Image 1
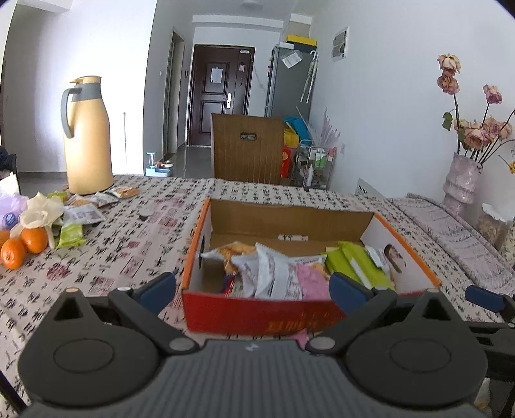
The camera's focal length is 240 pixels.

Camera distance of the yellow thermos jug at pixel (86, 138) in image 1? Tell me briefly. 1.6 ft or so.
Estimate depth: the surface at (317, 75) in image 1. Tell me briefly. Depth: 8.3 ft.
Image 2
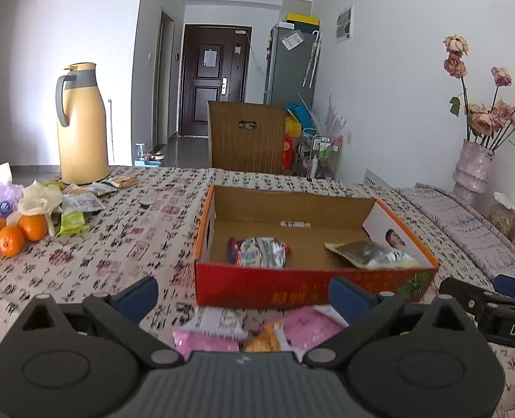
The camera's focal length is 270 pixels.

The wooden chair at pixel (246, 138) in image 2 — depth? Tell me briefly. It's about 4.1 ft away.
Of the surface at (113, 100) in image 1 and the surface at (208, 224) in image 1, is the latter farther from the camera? no
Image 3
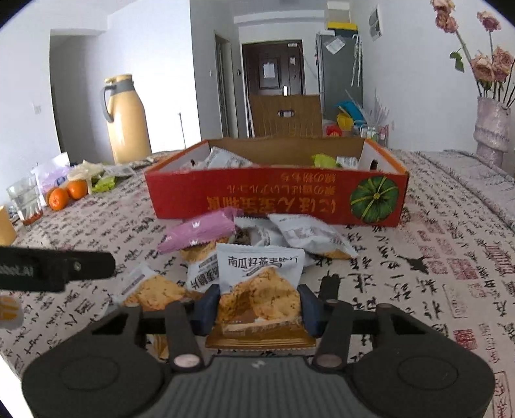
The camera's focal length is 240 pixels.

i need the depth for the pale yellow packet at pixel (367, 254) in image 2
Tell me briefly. 1.2 ft.
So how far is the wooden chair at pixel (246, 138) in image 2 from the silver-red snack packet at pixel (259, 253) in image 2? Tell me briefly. I'd say 3.2 ft.
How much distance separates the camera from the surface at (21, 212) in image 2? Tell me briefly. Close to 1.1 ft.
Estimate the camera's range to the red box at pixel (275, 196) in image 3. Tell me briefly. Somewhere near 0.9 ft.
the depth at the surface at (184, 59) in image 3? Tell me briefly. About 7.9 ft from the camera.
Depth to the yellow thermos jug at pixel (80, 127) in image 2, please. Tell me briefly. Estimated at 1.7 ft.
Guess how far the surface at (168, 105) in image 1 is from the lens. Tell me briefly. It's about 10.7 ft away.
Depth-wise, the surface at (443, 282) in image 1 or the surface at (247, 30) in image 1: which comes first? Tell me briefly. It's the surface at (443, 282) in image 1.
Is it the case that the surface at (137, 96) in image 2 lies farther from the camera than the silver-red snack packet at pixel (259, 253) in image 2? yes
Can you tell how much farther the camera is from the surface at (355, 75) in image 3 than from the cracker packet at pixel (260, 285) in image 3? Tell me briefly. 8.0 ft more distance.
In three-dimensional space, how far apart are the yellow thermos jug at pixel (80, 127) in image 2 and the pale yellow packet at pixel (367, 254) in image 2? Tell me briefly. Close to 2.2 ft.
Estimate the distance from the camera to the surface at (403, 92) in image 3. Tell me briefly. Close to 4.5 ft.
